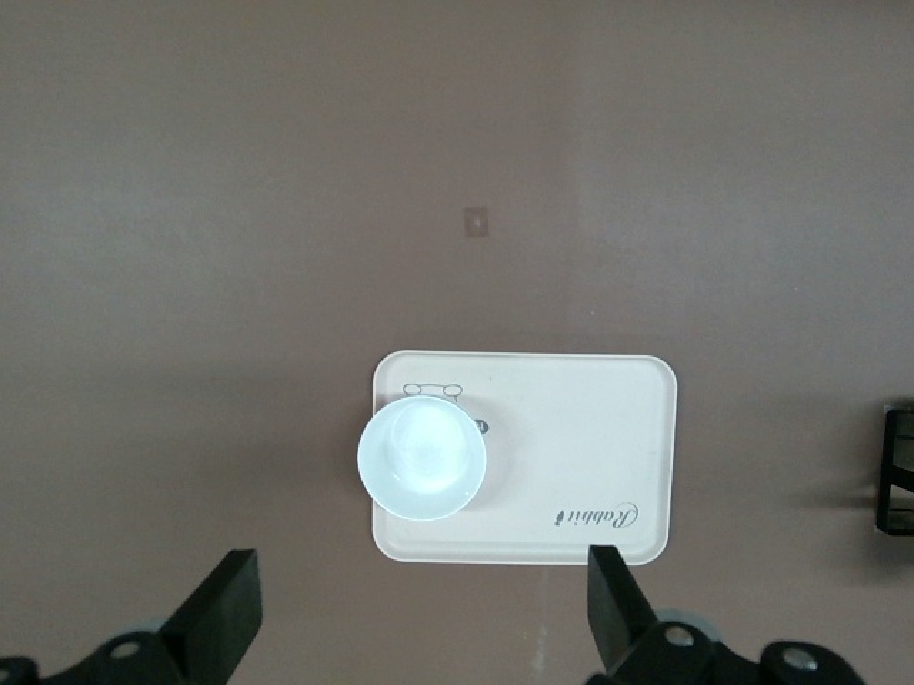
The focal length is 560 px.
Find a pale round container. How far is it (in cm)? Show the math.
Position in the image: (420, 445)
Edges: (357, 458), (486, 458)
Apparent size = 486 - 357 = 129 px
Actual size: about 12.0 cm
Depth = focal length * actual size / apparent size = 560 * 12.0 / 129 = 52.1 cm
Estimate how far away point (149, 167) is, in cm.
54.3
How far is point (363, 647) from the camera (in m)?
0.588
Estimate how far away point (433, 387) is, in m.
0.562
